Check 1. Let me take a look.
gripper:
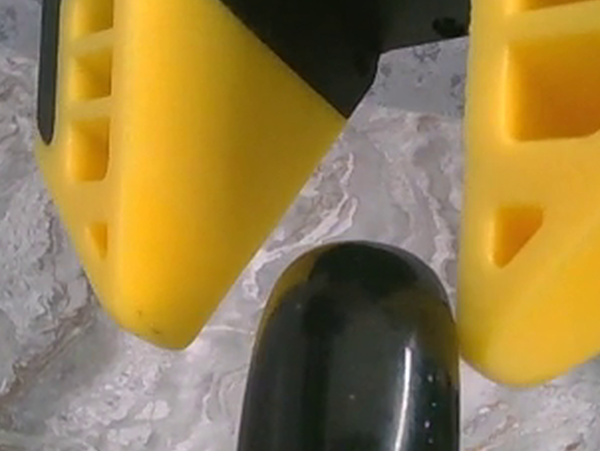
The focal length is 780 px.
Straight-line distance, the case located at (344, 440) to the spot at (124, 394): 34 cm.
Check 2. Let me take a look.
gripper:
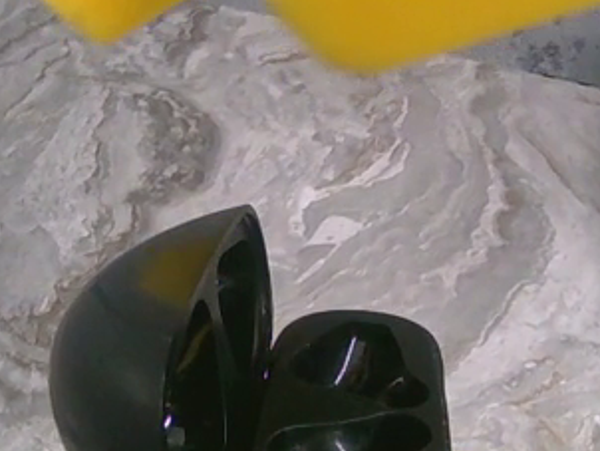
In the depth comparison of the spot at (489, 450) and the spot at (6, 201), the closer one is the spot at (489, 450).
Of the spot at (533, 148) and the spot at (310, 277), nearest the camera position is the spot at (310, 277).
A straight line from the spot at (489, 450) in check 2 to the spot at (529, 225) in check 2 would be 16 cm long.
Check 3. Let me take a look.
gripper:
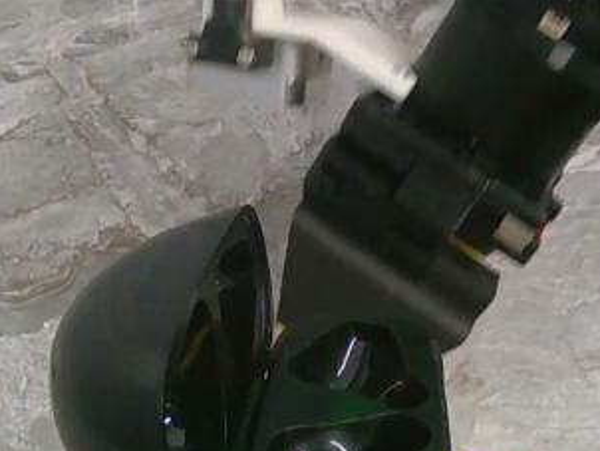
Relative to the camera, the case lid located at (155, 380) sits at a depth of 6 cm.
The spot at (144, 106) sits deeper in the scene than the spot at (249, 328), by 35 cm.
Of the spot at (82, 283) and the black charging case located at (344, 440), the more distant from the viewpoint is the spot at (82, 283).
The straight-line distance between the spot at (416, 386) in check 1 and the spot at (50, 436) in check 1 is 34 cm.
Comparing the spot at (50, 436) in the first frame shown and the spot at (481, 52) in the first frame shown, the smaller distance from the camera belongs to the spot at (481, 52) in the first frame shown.
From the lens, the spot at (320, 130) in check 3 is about 46 cm away.
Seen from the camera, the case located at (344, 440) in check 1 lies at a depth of 6 cm.
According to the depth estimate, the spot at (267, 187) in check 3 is 42 cm from the camera.
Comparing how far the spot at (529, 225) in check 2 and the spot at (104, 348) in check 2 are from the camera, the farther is the spot at (529, 225) in check 2.
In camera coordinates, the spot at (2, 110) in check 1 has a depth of 58 cm.
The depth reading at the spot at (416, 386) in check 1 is 7 cm.
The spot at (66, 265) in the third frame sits 36 cm from the camera.
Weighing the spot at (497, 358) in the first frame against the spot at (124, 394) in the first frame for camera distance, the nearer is the spot at (497, 358) in the first frame.
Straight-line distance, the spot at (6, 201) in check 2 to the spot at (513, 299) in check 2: 28 cm.
